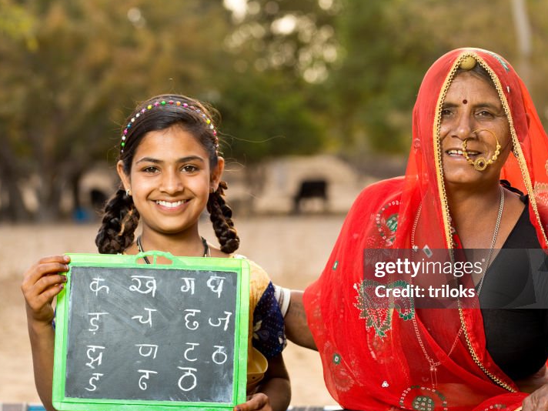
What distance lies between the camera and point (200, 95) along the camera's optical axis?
2255 centimetres

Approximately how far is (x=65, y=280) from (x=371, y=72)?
26289mm

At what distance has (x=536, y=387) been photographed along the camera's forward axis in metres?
2.85

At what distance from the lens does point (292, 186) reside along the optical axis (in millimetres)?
48759

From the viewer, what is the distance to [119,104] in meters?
20.4

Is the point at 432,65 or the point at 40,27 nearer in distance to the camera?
the point at 432,65

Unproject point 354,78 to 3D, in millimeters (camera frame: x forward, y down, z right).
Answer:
(28987, -4327, 2749)

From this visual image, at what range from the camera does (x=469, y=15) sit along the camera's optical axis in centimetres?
2355

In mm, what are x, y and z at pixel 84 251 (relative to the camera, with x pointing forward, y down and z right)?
(14203, 760, -3151)

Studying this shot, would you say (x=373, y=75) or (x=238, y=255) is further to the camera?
(x=373, y=75)

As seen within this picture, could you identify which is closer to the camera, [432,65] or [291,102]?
[432,65]

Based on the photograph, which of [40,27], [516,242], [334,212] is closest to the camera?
[516,242]

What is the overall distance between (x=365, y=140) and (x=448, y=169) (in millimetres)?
46526

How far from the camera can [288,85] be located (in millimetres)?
34323

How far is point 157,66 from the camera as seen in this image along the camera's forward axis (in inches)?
785

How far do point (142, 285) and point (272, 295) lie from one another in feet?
1.63

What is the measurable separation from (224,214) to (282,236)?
14409 mm

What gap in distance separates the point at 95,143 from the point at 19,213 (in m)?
3.18

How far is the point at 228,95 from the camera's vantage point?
1052 inches

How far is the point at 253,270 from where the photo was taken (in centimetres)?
309

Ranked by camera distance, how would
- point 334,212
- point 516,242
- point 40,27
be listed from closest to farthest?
point 516,242, point 40,27, point 334,212

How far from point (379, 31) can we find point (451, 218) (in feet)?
87.4

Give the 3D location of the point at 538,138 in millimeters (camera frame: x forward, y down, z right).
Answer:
(2909, -231, 909)
